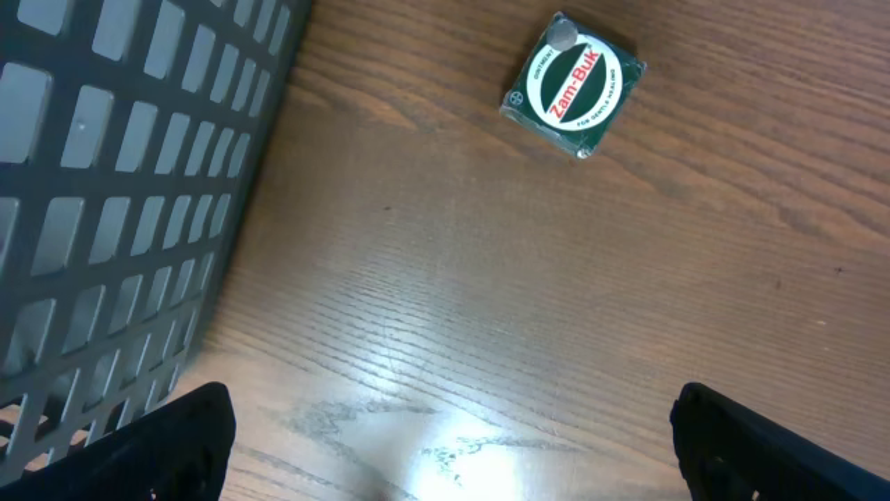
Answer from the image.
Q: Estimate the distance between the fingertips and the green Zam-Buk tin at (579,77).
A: Around 9.0 inches to the green Zam-Buk tin.
